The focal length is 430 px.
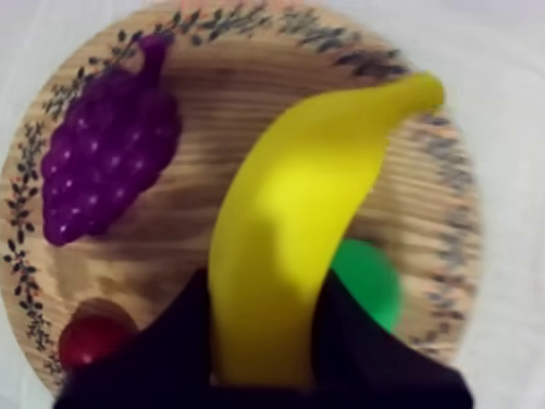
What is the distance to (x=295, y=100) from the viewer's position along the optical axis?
0.230 meters

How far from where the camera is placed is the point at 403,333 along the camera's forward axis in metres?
0.235

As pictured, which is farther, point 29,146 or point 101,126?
point 29,146

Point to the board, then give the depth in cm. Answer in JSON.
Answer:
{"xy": [218, 97], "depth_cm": 23.2}

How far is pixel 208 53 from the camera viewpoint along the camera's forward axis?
0.746ft

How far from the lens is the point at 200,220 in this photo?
0.239 metres

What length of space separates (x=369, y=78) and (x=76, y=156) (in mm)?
160

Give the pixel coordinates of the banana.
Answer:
(300,196)

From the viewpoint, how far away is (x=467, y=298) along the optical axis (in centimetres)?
23.0

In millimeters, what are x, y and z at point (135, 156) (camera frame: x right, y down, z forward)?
(-66, -23, 196)

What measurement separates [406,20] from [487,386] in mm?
248

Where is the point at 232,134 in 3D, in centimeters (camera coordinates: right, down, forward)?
(-2.3, -3.9, 23.5)

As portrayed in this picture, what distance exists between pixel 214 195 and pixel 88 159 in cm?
7.5

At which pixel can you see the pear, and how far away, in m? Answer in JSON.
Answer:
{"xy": [371, 284], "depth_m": 0.188}

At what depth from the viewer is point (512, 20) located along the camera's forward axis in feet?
0.749

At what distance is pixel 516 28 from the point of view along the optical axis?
0.751ft

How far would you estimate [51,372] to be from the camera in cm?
24.0

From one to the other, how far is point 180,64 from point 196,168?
61 millimetres

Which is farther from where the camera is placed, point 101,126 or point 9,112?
point 9,112

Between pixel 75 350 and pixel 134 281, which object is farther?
pixel 134 281
